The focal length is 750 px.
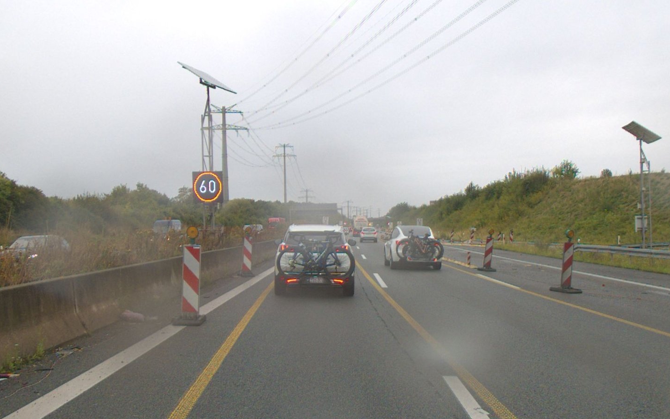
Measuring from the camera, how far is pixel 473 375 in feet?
26.0

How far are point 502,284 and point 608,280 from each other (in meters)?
4.08

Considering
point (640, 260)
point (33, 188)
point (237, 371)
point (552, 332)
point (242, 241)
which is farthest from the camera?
point (33, 188)

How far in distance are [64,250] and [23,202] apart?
207 feet

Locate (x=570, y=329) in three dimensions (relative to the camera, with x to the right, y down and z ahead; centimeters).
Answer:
(363, 176, 1163)

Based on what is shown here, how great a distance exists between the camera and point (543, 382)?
7.55 m

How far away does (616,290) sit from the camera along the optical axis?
61.6 feet

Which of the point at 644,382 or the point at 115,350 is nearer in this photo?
the point at 644,382

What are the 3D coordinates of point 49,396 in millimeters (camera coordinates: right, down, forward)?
(-2539, 1585, 6618)

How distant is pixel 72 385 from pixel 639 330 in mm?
8357

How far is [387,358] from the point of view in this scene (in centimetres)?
895

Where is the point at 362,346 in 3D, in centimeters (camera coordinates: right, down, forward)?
(35, 171, 984)

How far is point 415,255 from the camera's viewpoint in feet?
87.9

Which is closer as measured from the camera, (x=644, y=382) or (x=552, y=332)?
(x=644, y=382)

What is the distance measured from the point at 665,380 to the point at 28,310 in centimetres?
702

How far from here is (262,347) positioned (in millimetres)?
9527

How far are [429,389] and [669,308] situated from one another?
30.9 ft

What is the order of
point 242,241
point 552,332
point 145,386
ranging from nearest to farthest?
1. point 145,386
2. point 552,332
3. point 242,241

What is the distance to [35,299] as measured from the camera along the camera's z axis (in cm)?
886

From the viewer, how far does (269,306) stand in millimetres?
14228

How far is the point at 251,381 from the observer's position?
7441 millimetres

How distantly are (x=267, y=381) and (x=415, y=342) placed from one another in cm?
323

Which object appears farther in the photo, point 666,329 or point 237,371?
point 666,329
